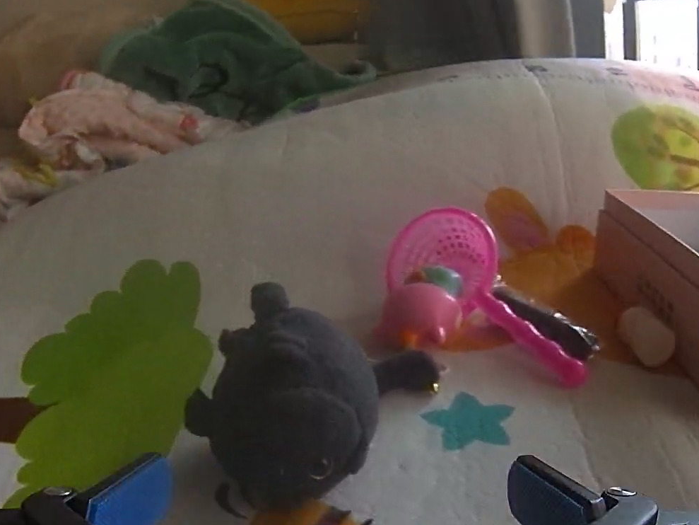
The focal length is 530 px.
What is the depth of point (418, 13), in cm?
95.0
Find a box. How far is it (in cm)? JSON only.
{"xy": [683, 303], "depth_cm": 26.4}
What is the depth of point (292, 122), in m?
0.45
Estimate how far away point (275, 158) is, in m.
0.42
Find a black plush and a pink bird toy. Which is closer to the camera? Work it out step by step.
Black plush: at (290, 412), depth ≈ 18.7 cm
Pink bird toy: at (418, 313), depth ≈ 30.1 cm
Compare the depths: 18.7 < 30.1
Answer: black plush
